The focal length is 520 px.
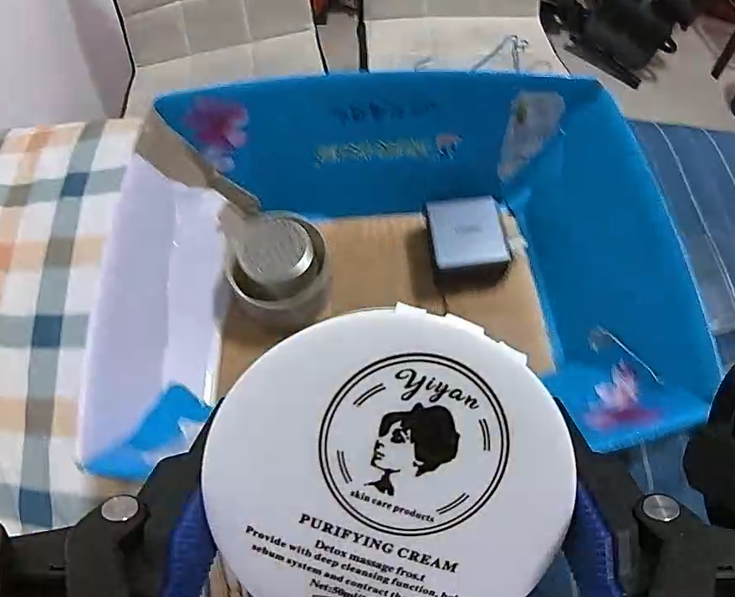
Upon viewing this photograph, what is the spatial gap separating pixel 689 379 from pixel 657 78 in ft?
5.44

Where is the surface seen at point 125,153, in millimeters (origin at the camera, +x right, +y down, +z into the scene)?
(-242, -140, 450)

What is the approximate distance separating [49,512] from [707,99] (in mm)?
2027

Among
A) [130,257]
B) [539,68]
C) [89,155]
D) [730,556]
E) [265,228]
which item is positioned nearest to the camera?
[730,556]

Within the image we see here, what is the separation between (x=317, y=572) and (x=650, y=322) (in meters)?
0.29

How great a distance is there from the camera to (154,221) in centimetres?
33.7

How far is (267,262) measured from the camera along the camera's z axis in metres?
0.36

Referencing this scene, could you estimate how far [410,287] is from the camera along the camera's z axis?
0.39 m

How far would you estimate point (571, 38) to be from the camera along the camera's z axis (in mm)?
1520

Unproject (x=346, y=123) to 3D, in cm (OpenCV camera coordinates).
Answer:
(-1.6, -12.9, 36.1)

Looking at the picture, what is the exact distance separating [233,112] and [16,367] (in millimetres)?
285

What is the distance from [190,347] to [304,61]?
77.4cm

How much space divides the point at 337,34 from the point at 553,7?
0.77 m

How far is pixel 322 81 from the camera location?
0.34 meters

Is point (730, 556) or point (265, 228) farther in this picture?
point (265, 228)

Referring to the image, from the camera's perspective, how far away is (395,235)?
41.2cm

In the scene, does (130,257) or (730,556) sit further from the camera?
(130,257)

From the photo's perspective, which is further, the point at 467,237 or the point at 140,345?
the point at 467,237

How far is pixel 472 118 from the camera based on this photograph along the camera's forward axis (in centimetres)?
36.0

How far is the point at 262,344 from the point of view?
1.227 feet

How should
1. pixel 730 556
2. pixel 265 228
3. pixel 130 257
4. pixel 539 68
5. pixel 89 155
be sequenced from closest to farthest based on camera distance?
pixel 730 556 < pixel 130 257 < pixel 265 228 < pixel 89 155 < pixel 539 68

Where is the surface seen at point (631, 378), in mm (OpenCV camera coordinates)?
(173, 55, 300)

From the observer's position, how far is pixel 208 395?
0.35m
